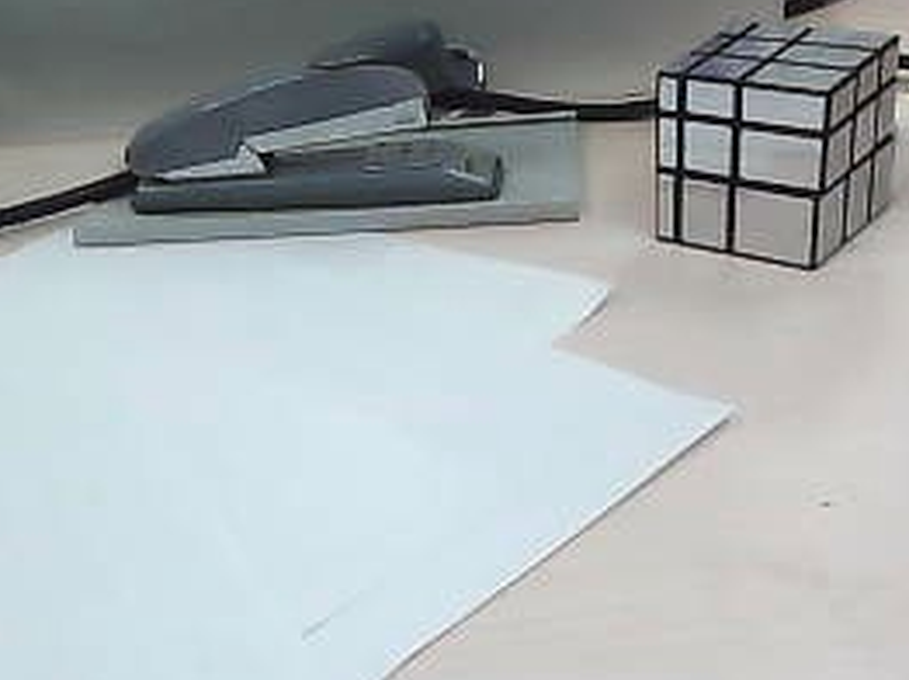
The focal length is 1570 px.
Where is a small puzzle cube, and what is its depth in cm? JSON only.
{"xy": [775, 116], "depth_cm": 47.7}
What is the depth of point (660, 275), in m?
0.500
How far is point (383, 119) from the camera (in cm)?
55.4
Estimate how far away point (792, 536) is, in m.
0.374
